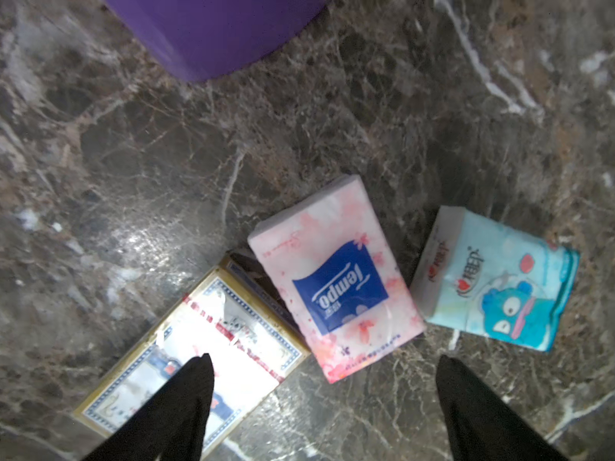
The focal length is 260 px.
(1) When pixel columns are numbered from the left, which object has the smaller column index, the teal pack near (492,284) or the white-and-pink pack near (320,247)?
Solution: the white-and-pink pack
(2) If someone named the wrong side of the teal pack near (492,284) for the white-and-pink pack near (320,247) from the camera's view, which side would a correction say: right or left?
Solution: left
